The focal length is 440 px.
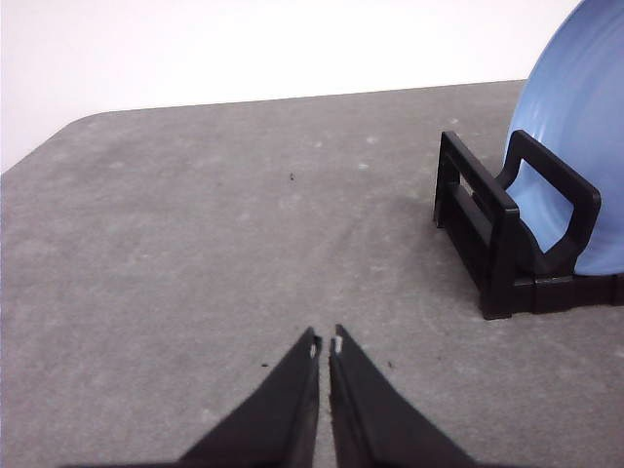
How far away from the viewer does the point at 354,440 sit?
0.260 feet

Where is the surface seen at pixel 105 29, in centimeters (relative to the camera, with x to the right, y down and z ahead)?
(-31.9, -29.7, 64.9)

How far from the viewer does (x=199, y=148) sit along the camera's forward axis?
555 millimetres

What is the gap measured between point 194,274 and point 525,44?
605mm

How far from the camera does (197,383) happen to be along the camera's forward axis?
0.830 feet

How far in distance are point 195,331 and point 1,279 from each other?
0.606 feet

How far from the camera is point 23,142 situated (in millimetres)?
732

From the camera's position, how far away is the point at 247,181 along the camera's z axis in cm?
46.5

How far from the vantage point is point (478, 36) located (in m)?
0.66

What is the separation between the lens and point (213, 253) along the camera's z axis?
1.181 ft

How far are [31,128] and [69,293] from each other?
20.94 inches

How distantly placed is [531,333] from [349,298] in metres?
0.11

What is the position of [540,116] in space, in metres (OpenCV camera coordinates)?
(0.173, -0.093, 0.356)

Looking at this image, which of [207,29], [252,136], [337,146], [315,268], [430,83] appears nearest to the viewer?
[315,268]

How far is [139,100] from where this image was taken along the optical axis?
703mm

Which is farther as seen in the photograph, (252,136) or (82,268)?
(252,136)

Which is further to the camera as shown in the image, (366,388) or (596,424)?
(596,424)

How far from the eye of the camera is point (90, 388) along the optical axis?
256mm

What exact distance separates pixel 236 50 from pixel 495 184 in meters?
0.53

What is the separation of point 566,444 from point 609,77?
0.821 ft

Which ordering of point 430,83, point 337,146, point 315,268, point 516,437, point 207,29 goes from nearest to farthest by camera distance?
point 516,437
point 315,268
point 337,146
point 207,29
point 430,83

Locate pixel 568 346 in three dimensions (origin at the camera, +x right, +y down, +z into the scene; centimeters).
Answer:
(14.1, 6.5, 25.7)

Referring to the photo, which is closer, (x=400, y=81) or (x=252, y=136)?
(x=252, y=136)
